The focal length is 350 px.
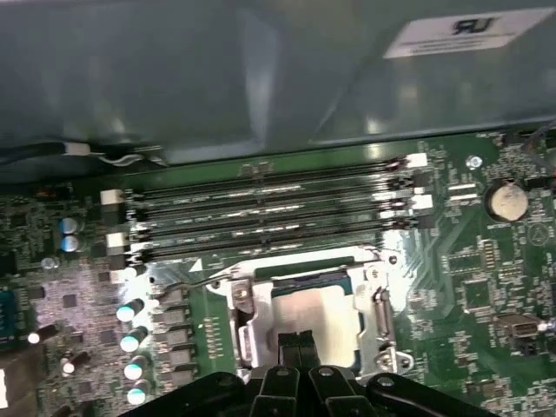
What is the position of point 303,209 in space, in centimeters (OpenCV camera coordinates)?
(1.4, -0.1, 18.0)

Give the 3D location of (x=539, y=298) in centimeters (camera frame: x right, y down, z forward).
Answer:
(14.6, 4.8, 18.9)

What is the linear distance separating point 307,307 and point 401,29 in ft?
0.441

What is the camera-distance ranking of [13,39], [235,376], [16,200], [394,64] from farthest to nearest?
[16,200], [235,376], [394,64], [13,39]

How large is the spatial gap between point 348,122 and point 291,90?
0.165ft

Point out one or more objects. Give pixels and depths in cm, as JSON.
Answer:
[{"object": "chip", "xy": [318, 309], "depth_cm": 17.3}, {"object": "locking lever", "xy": [188, 283], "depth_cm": 17.7}, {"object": "cpu cover", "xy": [247, 333], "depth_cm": 16.9}]

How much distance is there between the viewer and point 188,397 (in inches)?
3.82

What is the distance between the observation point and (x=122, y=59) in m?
0.073

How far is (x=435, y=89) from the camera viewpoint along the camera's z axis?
4.35 inches

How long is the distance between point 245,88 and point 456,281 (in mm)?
158

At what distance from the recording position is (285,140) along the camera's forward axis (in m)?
0.160

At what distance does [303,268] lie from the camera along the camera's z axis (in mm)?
179

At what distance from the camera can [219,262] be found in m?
0.178

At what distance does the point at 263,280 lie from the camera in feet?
0.572

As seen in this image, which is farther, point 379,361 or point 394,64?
point 379,361

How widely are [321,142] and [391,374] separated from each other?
0.110m

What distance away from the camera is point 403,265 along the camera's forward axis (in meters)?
0.184

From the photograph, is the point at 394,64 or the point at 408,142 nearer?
the point at 394,64
